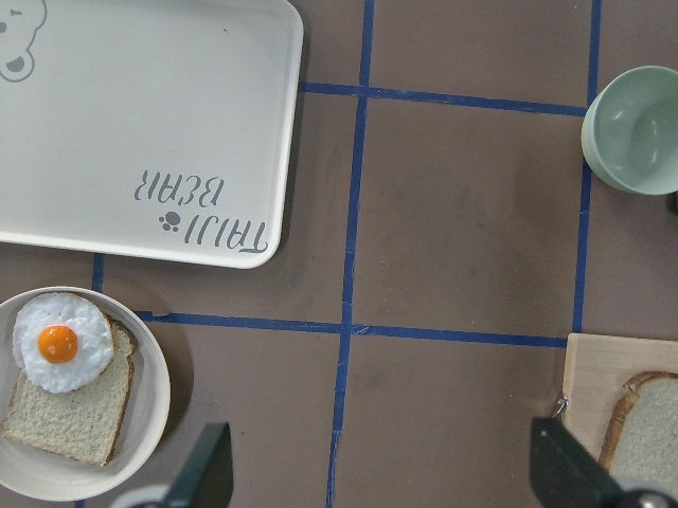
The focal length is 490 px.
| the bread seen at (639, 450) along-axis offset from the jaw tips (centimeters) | 30 |
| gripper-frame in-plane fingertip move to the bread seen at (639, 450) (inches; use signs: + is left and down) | [-11, 6] |
